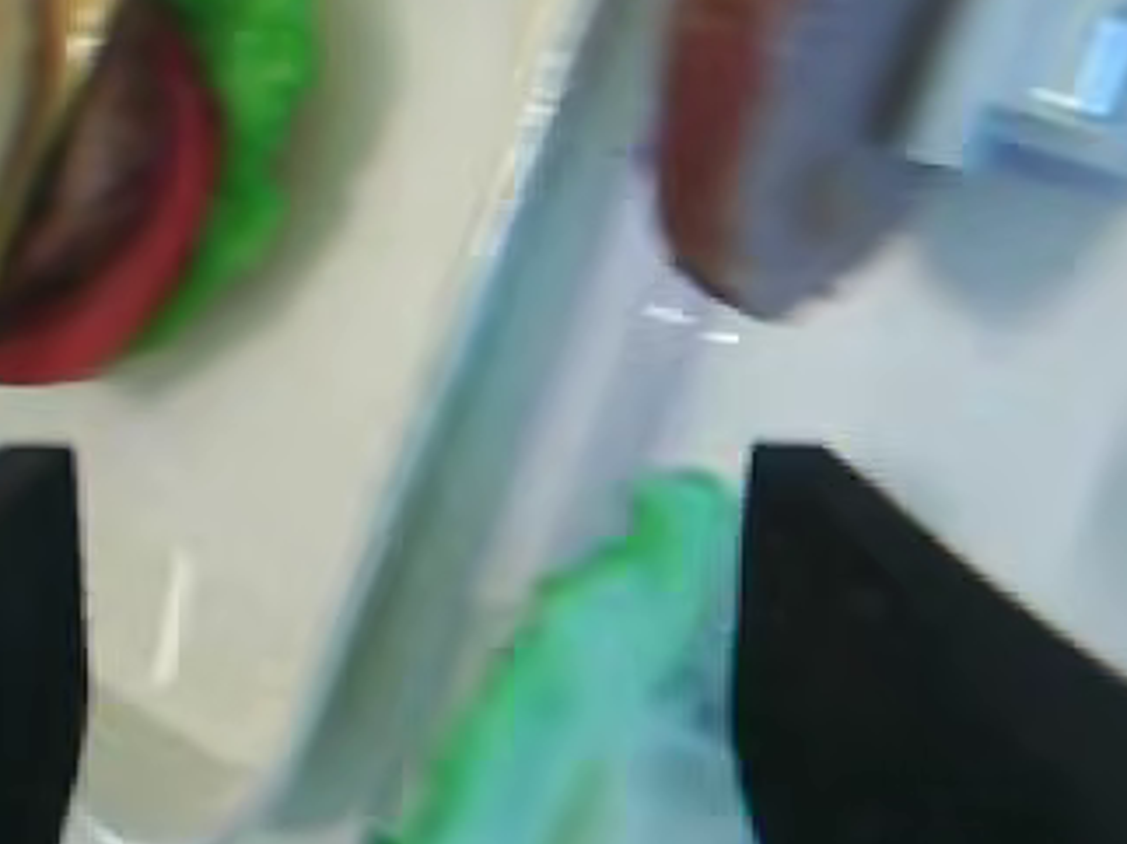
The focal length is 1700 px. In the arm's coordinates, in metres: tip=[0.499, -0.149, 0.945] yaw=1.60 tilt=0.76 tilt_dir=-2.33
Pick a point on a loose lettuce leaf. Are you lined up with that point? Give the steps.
Loose lettuce leaf: at (544, 821)
Spot straight below the gripper: (991, 494)
Gap right in the picture ≈ -0.039 m
Gap up in the picture ≈ -0.040 m
Picture right, in the arm's axes = (cos(yaw), sin(yaw)) = (cos(1.60), sin(1.60)) = (-0.029, 1.000)
Picture up, in the arm's axes = (-sin(yaw), cos(yaw)) = (-1.000, -0.029)
Move = gap right * picture right + gap up * picture up = -0.039 * (-0.029, 1.000) + (-0.040) * (-1.000, -0.029) = (0.041, -0.038) m
Goal = tip + move = (0.499, -0.149) + (0.041, -0.038) = (0.540, -0.187) m
Distance to move = sqrt(0.041^2 + (-0.038)^2) = 0.056 m
Lined up (within 0.02 m)? 0.056 >= 0.02, so no
